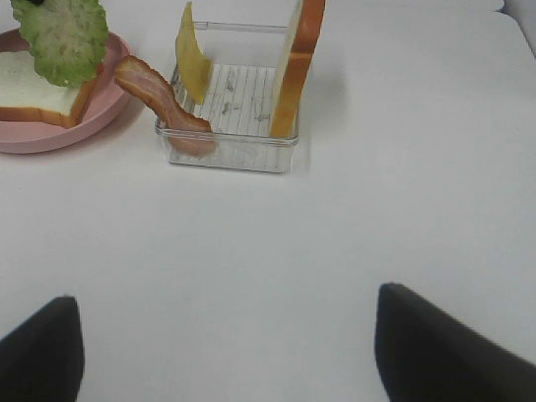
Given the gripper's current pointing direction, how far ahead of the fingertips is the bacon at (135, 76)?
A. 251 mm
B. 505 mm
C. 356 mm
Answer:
C.
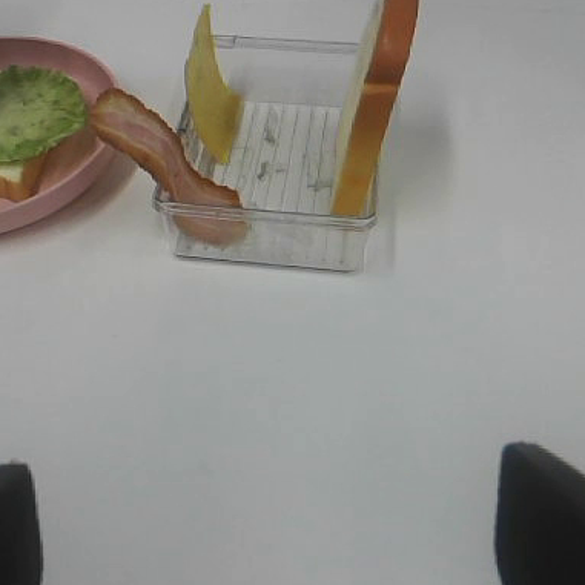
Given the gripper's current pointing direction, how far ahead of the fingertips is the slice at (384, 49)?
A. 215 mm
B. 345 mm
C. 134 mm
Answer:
B.
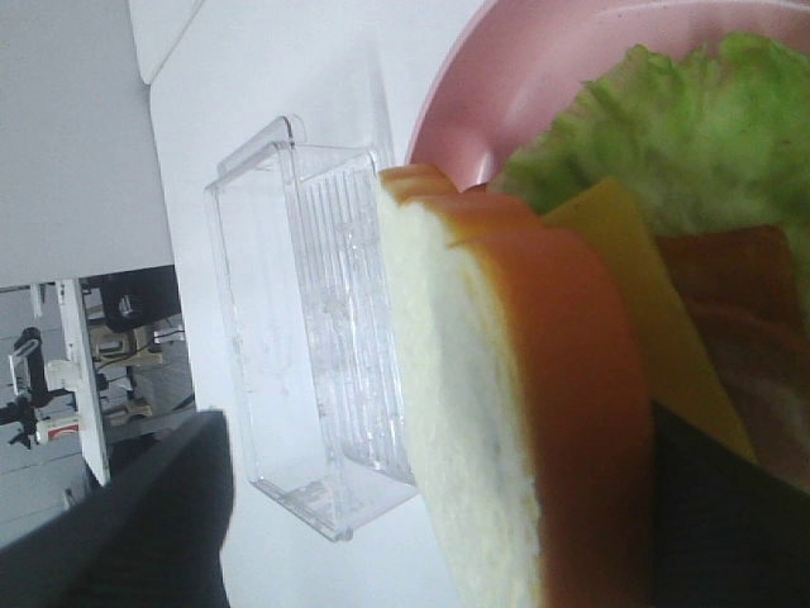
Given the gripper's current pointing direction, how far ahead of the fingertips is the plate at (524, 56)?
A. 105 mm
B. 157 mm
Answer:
A.
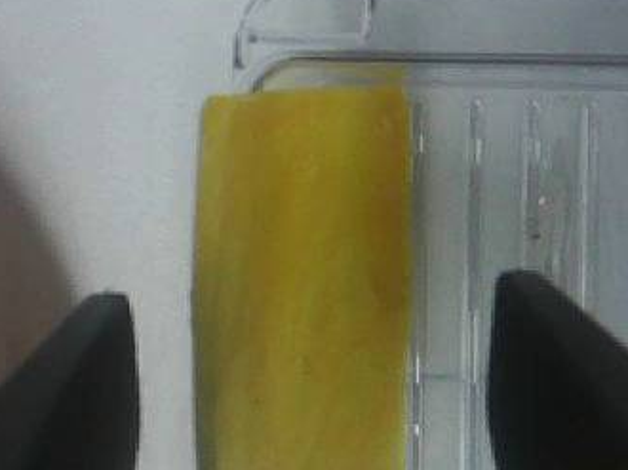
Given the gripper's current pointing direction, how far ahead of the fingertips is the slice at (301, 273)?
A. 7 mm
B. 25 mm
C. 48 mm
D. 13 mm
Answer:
B.
